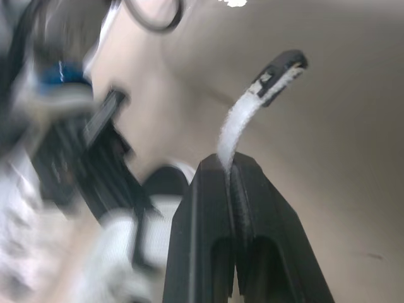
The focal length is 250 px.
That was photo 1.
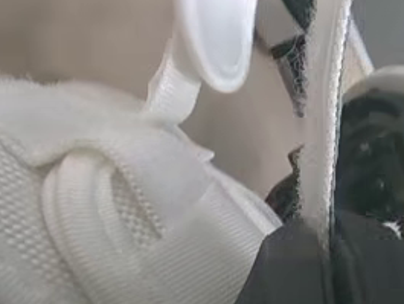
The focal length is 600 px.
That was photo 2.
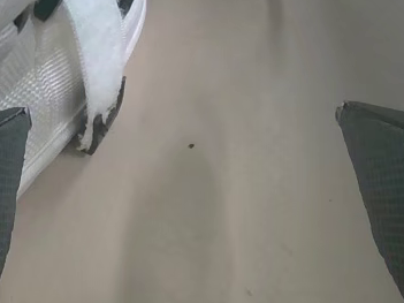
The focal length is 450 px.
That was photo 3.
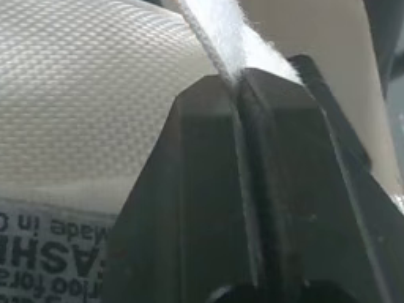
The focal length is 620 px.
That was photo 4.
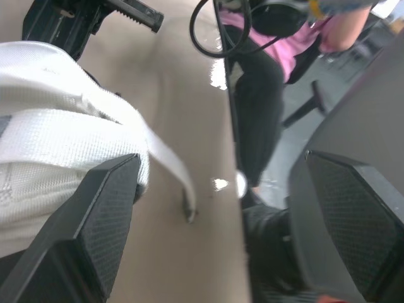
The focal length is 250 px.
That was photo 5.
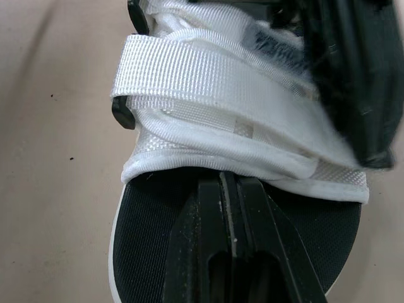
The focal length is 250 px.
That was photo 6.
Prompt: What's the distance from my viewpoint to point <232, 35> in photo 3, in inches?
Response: 6.7

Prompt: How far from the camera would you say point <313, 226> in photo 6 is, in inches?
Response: 3.7

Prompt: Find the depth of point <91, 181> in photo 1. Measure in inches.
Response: 6.1

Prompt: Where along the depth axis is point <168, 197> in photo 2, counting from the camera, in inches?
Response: 3.8

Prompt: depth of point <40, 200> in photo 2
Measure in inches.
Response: 3.6

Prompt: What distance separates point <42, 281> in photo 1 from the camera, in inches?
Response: 11.5

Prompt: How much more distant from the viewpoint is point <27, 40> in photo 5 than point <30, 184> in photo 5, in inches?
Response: 2.2

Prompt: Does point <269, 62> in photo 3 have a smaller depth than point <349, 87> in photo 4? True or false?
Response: True

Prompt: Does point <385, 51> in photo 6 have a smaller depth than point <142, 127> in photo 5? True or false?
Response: True

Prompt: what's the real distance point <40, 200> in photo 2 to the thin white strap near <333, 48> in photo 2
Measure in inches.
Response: 1.9

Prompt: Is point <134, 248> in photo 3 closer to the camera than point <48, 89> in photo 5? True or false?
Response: False

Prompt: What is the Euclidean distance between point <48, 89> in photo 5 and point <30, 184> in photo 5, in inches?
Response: 1.4

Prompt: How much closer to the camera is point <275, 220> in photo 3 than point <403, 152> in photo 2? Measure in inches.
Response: 3.3

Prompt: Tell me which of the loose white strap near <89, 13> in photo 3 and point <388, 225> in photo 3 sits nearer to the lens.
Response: point <388, 225> in photo 3

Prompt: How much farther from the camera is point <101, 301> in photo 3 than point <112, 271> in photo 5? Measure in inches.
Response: 1.3

